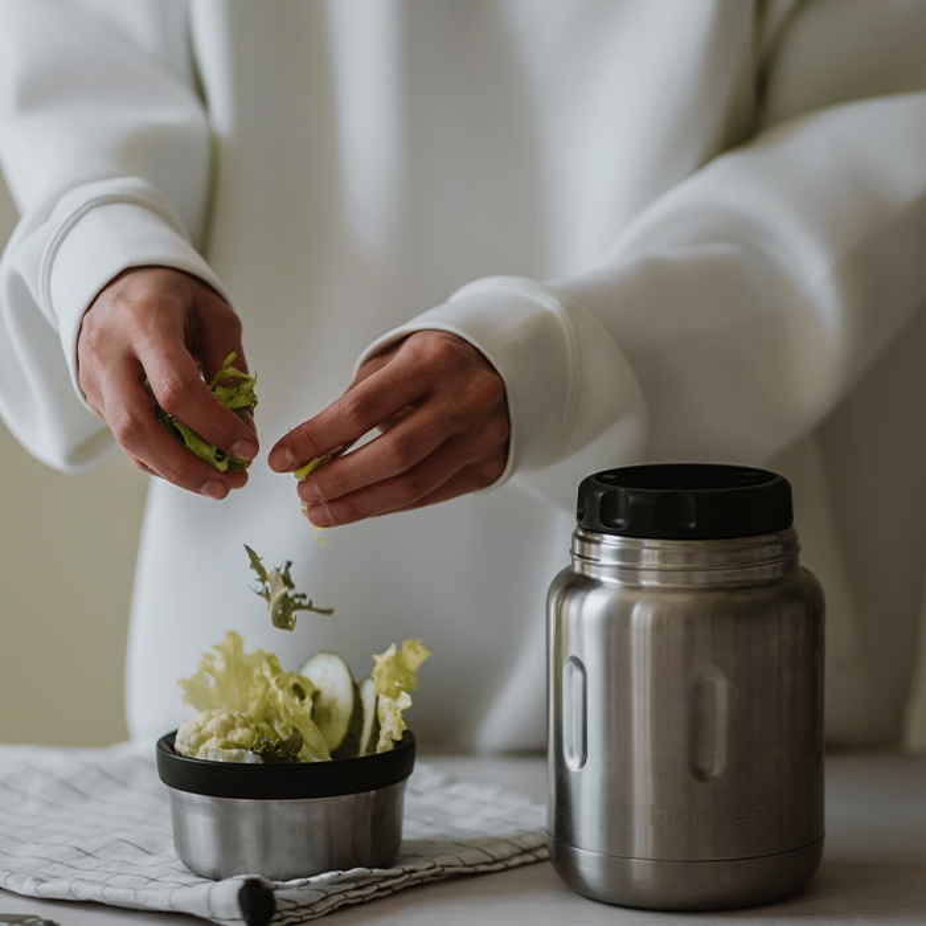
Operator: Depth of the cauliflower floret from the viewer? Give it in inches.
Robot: 28.3
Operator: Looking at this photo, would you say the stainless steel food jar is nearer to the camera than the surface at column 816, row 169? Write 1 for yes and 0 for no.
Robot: 1
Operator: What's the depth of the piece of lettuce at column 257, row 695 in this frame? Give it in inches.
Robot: 29.4
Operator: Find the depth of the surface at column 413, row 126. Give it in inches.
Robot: 36.3
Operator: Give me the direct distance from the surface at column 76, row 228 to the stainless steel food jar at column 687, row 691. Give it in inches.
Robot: 14.2
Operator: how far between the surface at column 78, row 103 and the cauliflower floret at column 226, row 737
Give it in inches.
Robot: 15.0
